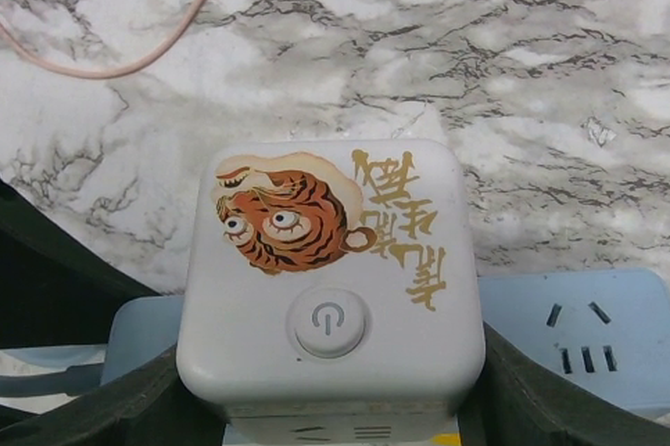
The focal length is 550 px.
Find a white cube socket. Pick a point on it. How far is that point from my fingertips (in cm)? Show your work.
Where the fingertips would meet: at (351, 331), depth ~ 14.9 cm
White cube socket: at (333, 324), depth ~ 9.6 cm
Forward = object depth - fingertip depth = 9.6 - 14.9 = -5.3 cm
Right of the fingertips ~ -0.1 cm
Down from the fingertips ~ -0.8 cm
Distance = sqrt(forward**2 + right**2 + down**2) = sqrt((-5.3)**2 + (-0.1)**2 + (-0.8)**2) = 5.4 cm
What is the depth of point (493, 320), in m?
0.15
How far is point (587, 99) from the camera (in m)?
0.20
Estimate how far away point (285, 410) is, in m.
0.10
